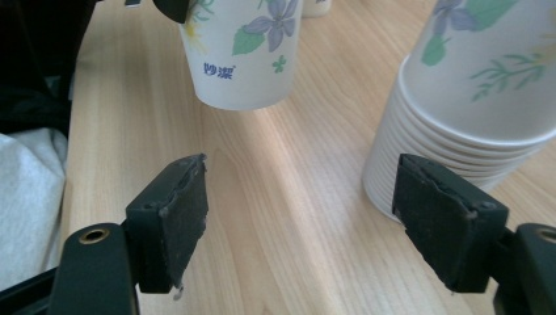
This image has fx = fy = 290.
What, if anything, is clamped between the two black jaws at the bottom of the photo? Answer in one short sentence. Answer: Nothing is clamped between the two black jaws.
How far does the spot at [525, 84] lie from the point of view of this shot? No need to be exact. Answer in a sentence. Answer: In this image, the depth of the spot at [525, 84] is roughly 10 cm.
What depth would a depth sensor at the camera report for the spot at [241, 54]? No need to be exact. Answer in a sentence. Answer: From the lens, the spot at [241, 54] is about 12 cm away.
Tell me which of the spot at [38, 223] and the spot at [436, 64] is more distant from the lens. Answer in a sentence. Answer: Of the pair the spot at [38, 223] and the spot at [436, 64], the one farther out is the spot at [38, 223].
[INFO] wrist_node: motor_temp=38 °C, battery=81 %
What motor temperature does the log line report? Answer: 38 °C
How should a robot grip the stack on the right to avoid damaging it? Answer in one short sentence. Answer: Grip it gently around the sides, because thin disposable cups can crush easily.
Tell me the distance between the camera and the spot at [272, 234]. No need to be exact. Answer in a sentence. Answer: The distance from the camera to the spot at [272, 234] is 20 cm.
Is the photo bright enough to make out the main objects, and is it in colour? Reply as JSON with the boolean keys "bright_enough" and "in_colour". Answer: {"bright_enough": true, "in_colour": true}
